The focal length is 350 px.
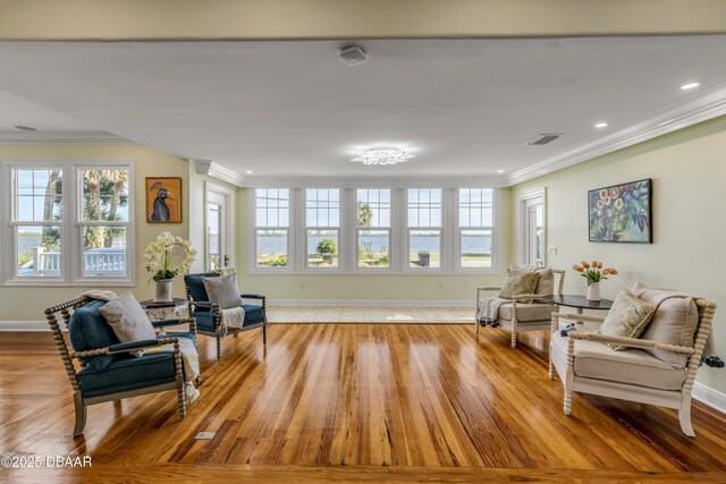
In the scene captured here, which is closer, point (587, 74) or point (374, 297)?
point (587, 74)

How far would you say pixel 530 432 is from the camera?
2.43m

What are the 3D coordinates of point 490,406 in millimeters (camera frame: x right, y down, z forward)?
(1021, 1316, 2797)

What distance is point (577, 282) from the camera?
15.2ft

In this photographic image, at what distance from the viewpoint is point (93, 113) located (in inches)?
123

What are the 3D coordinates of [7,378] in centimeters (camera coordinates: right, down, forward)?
(-343, 131, 337)

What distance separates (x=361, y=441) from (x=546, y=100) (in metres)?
2.91

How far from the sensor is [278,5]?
1918mm

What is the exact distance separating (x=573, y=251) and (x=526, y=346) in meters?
1.48

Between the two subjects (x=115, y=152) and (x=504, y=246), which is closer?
(x=115, y=152)

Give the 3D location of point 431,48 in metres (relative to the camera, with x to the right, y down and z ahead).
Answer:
(0.39, -1.11, 2.00)

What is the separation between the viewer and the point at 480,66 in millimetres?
2217

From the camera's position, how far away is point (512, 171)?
6078mm

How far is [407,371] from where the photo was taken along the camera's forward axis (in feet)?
11.5

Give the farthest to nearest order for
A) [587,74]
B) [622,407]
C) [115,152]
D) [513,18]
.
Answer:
[115,152]
[622,407]
[587,74]
[513,18]

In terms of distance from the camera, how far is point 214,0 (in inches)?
76.3

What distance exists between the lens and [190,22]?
1.92 metres

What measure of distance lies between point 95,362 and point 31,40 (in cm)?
200

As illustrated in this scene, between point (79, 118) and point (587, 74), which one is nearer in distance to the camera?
point (587, 74)

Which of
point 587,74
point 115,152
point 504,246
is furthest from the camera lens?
point 504,246

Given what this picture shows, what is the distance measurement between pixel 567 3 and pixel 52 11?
2819 mm

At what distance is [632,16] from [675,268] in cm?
237

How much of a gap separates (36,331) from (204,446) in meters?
4.34
